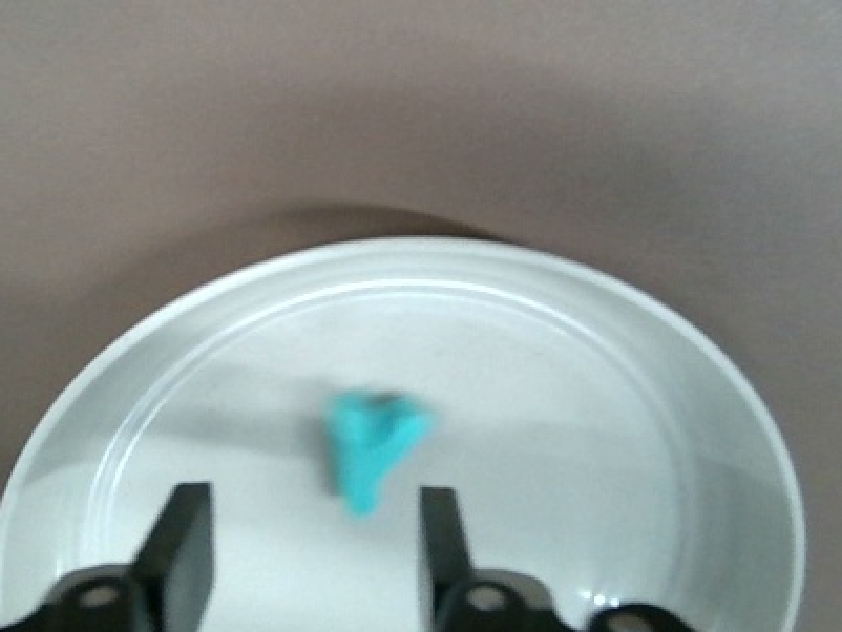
Input: Robot, how far are your fingertips from the beige plate near (681, 425)?
A: 94 millimeters B: 57 millimeters
Output: A
